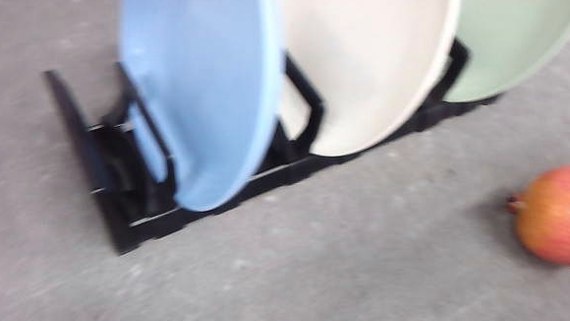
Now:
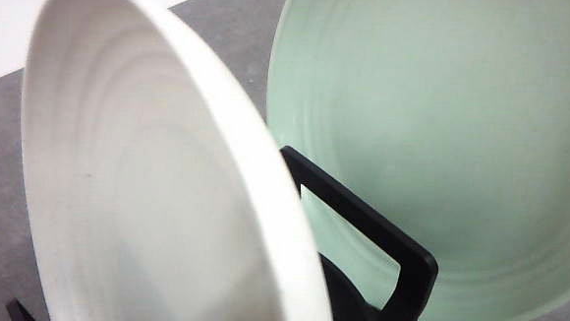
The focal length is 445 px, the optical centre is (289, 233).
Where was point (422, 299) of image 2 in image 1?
[451, 79]
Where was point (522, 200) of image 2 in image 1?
[512, 34]
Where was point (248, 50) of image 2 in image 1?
out of view
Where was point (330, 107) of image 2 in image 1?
out of view
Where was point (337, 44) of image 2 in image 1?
out of view
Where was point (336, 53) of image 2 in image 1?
out of view
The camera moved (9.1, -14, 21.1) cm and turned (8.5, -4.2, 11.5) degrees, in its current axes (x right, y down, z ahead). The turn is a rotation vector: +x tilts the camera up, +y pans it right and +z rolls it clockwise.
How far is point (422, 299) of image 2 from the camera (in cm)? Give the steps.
In image 1: (451, 79)
Lens distortion: small
Without the rotation = (451, 79) rotated by (-8.5, 4.2, -11.5) degrees = (453, 115)
Shift in y = 115 - 299 = -184 px
Pixels from centre = 115 - 233 = -118 px
Depth = (focal length × move down - pixels from centre × move ahead) / shift = (445 × (-14) - (-118) × 21.1) / (-184) = (-6230 - (-2489.8)) / (-184) = -3740.2 / (-184) = 20.3 cm
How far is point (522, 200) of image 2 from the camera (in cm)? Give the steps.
In image 1: (512, 34)
Lens distortion: small
Without the rotation = (512, 34) rotated by (-8.5, 4.2, -11.5) degrees = (502, 61)
Shift in y = 61 - 200 = -139 px
Pixels from centre = 61 - 233 = -172 px
Depth = (focal length × move down - pixels from centre × move ahead) / shift = (445 × (-14) - (-172) × 21.1) / (-139) = (-6230 - (-3629.2)) / (-139) = -2600.8 / (-139) = 18.7 cm
